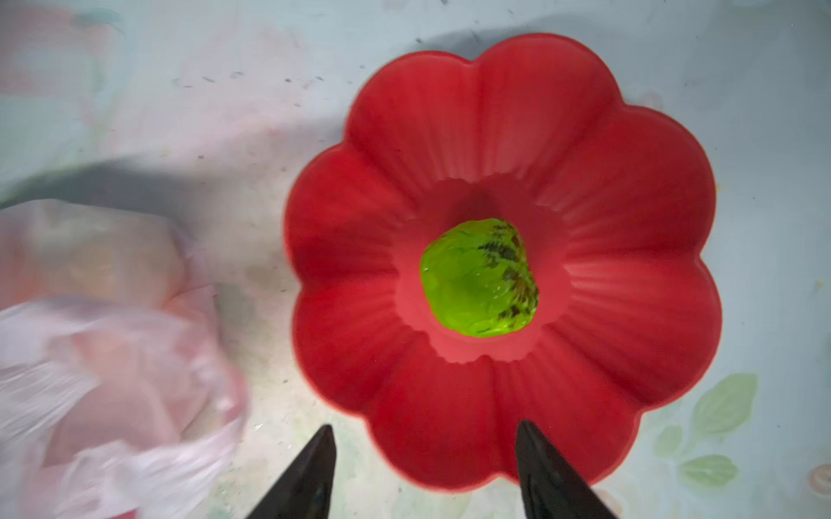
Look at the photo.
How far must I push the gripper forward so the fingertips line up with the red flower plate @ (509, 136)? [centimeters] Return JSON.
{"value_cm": 15.8}
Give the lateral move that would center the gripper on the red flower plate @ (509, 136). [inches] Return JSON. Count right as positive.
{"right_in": 2.5}
